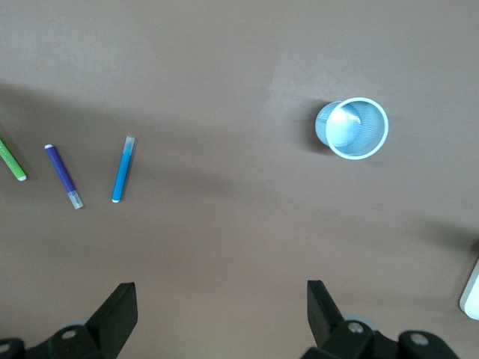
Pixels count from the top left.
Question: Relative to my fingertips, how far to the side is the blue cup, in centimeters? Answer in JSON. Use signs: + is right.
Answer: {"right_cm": 20.9}

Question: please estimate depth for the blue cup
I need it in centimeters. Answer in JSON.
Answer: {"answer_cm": 50.0}

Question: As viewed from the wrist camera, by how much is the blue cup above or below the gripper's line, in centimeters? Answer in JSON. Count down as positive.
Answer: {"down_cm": -11.6}

